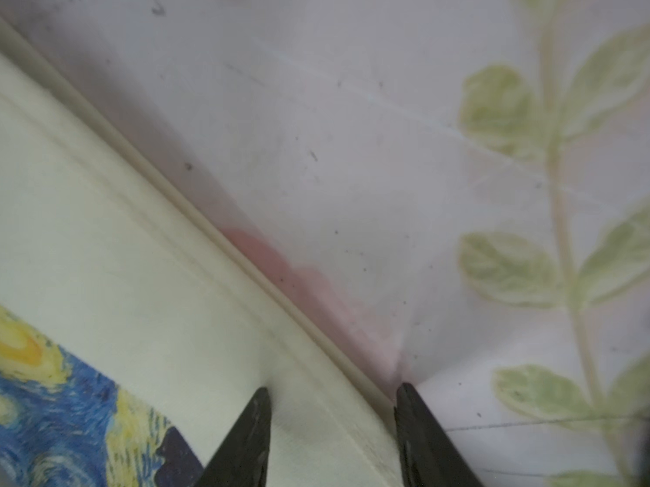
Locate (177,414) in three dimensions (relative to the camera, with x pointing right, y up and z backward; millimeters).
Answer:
(-55, -59, -111)

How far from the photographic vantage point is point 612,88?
0.061m

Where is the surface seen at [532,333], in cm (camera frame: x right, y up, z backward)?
(6.2, -2.5, -8.6)

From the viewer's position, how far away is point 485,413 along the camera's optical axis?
0.100 m

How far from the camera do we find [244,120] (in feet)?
0.249

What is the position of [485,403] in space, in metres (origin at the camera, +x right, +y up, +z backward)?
(0.054, -0.050, -0.098)

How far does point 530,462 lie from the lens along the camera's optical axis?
105mm

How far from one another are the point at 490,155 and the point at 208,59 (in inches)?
2.87

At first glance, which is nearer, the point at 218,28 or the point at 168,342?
the point at 218,28

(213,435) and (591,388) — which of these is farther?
(213,435)

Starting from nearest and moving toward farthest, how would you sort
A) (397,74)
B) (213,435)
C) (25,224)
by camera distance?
(397,74), (25,224), (213,435)

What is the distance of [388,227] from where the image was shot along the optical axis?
0.081 metres

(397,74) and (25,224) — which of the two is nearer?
(397,74)

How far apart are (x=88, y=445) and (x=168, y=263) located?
0.112 m

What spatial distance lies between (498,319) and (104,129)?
4.83 inches

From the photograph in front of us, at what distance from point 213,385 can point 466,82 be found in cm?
11.3

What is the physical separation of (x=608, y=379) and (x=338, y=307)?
0.275ft

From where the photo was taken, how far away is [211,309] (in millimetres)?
92

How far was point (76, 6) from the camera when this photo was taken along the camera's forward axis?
72 millimetres

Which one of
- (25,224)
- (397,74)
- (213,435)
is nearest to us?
(397,74)

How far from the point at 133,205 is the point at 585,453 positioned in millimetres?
163

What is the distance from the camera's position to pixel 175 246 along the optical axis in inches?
3.41

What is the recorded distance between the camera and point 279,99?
0.073 metres
